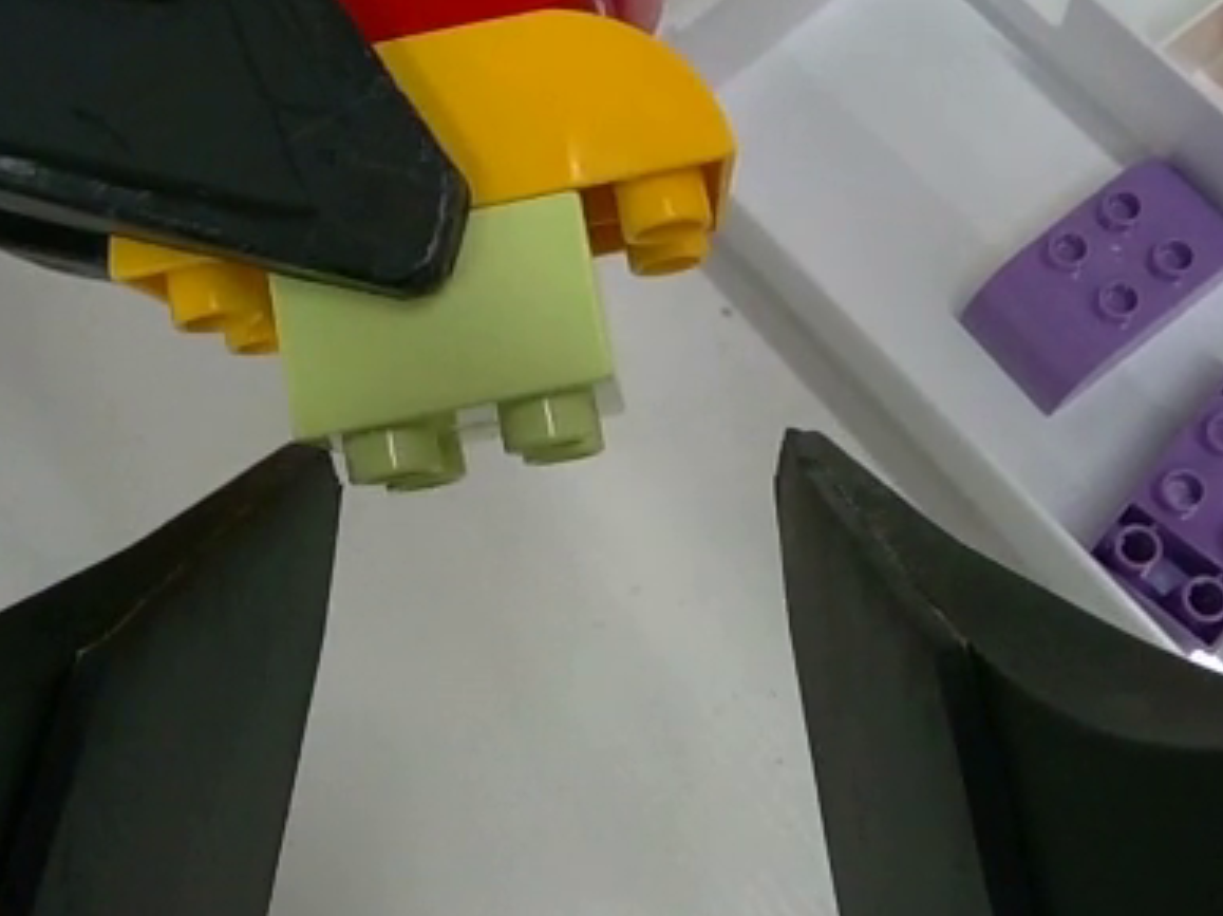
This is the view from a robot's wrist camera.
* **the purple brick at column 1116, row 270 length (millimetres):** 59
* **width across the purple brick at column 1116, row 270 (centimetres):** 3.2
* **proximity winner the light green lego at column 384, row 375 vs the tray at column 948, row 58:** light green lego
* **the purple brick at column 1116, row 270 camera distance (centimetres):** 28.2
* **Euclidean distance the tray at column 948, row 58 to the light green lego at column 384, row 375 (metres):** 0.253
